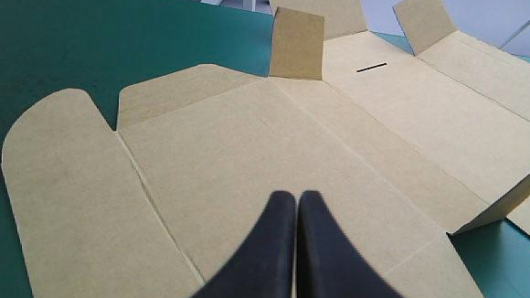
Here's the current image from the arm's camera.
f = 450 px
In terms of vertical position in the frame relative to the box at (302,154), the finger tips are further down.
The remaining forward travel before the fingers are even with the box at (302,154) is 0.32 metres.
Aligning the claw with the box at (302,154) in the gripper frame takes 0.01 metres right and 0.14 metres down.
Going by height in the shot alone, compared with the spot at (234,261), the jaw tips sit higher.
